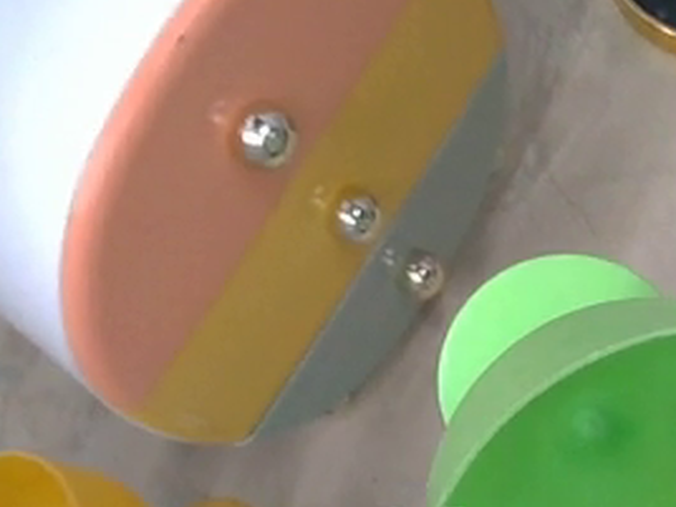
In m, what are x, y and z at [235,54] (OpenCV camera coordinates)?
(-0.031, -0.063, 0.332)

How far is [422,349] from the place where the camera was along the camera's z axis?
523 mm

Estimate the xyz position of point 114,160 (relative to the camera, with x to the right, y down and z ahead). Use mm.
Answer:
(-67, -28, 319)

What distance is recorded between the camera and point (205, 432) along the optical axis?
0.414 metres

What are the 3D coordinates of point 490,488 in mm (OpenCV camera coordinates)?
(30, 46, 187)

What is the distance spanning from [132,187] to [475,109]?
0.185 metres

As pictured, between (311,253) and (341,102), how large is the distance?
6.4 cm

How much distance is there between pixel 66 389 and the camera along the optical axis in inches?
23.99

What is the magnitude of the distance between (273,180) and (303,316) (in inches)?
2.99

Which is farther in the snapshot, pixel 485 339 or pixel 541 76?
pixel 541 76

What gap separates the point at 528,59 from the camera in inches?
21.69

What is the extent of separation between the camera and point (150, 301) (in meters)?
0.352

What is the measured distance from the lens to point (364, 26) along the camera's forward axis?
0.371 m

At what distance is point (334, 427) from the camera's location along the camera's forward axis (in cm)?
52.9

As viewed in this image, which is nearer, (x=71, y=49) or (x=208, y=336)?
(x=71, y=49)

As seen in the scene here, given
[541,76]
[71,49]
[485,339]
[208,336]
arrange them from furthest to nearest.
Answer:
[541,76]
[208,336]
[71,49]
[485,339]

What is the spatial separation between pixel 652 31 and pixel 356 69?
0.694 ft

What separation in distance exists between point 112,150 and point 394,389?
249 mm

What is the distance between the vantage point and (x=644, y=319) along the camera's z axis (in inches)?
5.66

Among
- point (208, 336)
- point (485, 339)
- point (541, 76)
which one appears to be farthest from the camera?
point (541, 76)

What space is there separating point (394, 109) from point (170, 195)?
0.361ft

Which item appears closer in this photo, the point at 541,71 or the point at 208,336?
the point at 208,336

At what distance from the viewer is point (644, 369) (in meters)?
0.187
